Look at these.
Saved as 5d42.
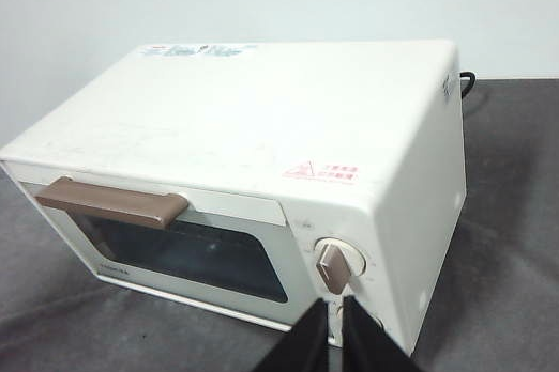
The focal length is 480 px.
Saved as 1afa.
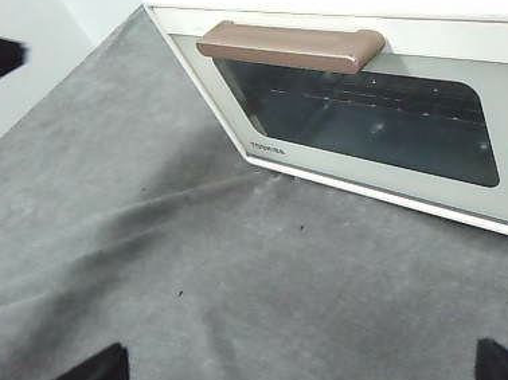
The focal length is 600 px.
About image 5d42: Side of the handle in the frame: left.
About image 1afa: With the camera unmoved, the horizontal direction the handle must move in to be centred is left.
